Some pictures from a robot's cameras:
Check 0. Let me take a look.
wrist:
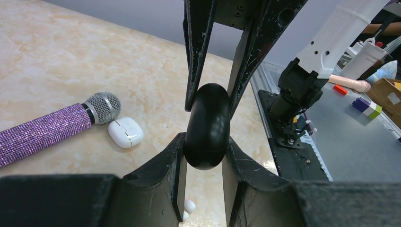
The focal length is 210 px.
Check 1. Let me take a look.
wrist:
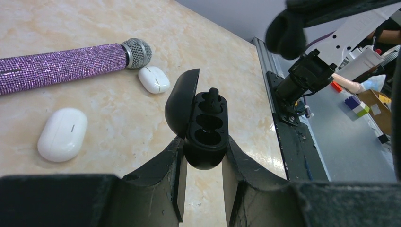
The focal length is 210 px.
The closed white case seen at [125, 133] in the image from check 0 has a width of 44 mm.
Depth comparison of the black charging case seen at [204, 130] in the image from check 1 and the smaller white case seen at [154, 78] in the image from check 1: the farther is the smaller white case.
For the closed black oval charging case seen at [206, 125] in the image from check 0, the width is 24 mm.
